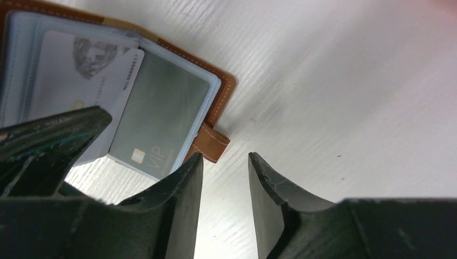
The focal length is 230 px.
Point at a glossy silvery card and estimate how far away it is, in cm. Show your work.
Position in the image: (88, 67)
Edge pixels: (33, 88), (123, 108)
Apparent size = √((123 - 33)² + (108 - 88)²) = 92 px
Actual size ≈ 5.2 cm
Distance from the camera = focal length · actual size / apparent size = 230 · 5.2 / 92 = 13.0 cm
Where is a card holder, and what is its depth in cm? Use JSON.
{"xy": [210, 142], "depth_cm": 16.6}
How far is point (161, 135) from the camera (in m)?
0.168
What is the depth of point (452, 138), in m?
0.161
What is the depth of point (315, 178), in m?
0.182
